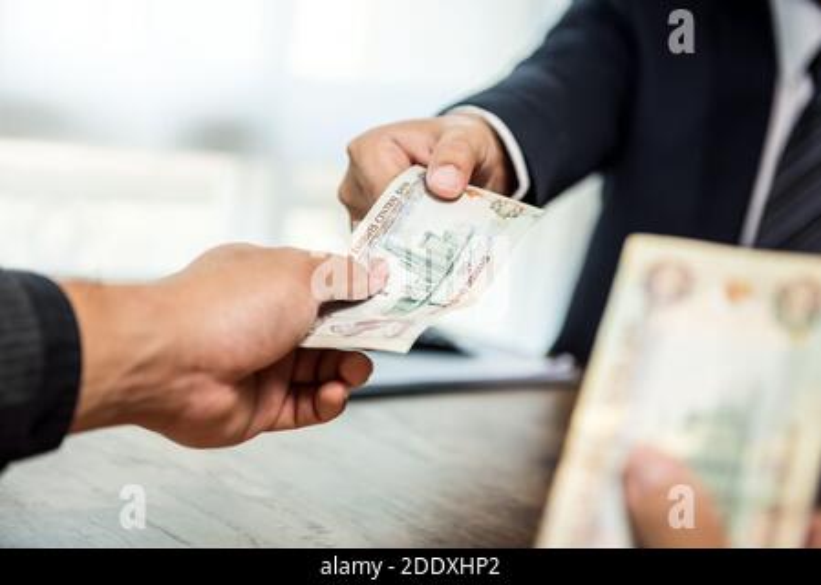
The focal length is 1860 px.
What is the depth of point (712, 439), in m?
0.826
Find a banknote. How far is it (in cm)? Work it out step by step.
Location: (423, 262)
Opposite edges: (304, 346), (501, 196)
Apparent size = sqrt((501 - 304)**2 + (346 - 196)**2) = 248 px
Actual size ~ 12.0 cm
Depth = focal length * actual size / apparent size = 1860 * 12.0 / 248 = 90.0 cm
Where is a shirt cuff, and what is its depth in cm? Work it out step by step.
Location: (507, 145)
Opposite edges: (476, 106), (529, 189)
Apparent size = sqrt((529 - 476)**2 + (189 - 106)**2) = 98 px
Actual size ~ 5.4 cm
Depth = focal length * actual size / apparent size = 1860 * 5.4 / 98 = 102.5 cm
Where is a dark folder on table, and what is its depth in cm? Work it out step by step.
Location: (461, 368)
Opposite edges: (373, 370), (576, 368)
Apparent size = sqrt((576 - 373)**2 + (370 - 368)**2) = 203 px
Actual size ~ 13.4 cm
Depth = focal length * actual size / apparent size = 1860 * 13.4 / 203 = 122.8 cm
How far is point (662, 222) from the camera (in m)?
1.306
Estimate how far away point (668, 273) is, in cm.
86.9
